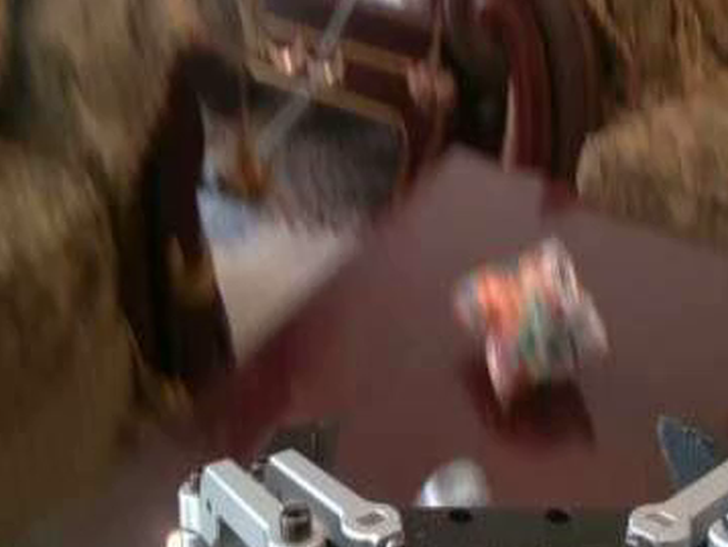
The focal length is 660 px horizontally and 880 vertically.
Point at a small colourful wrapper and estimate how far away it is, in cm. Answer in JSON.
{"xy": [529, 314], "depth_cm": 48.5}
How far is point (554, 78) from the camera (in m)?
1.195
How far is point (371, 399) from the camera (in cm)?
46.3
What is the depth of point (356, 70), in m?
1.441
